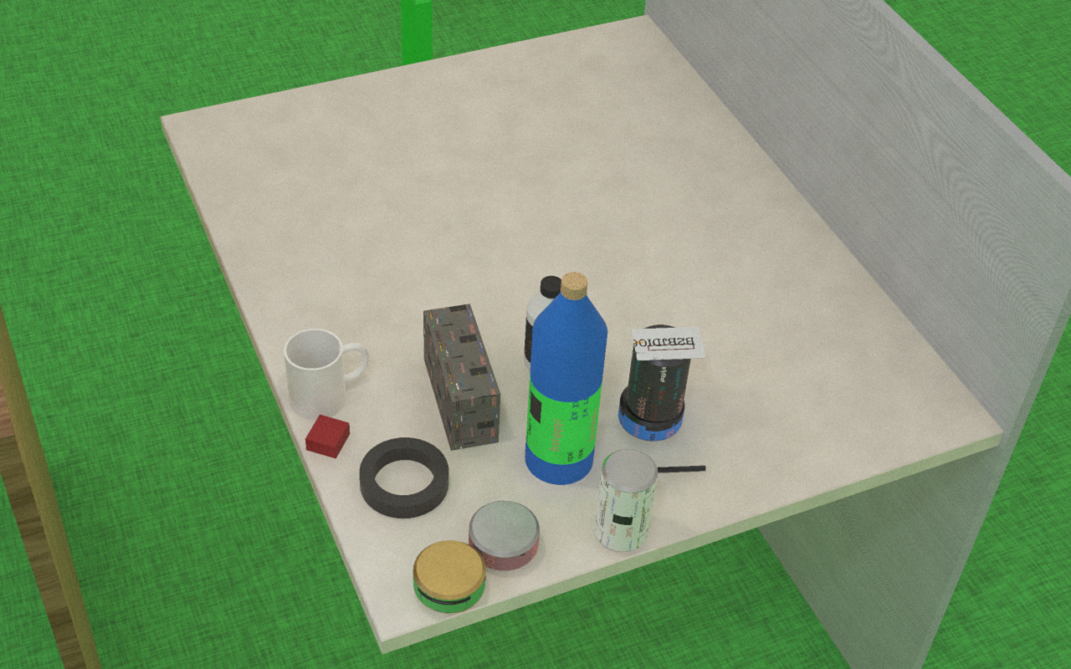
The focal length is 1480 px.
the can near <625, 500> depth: 6ft.
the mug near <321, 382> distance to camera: 6ft.
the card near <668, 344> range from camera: 6ft.
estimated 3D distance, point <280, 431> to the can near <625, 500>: 4ft.
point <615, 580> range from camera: 9ft.
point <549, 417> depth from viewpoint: 6ft.
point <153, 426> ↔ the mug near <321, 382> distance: 4ft.
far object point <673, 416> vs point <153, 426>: Point <153, 426>.
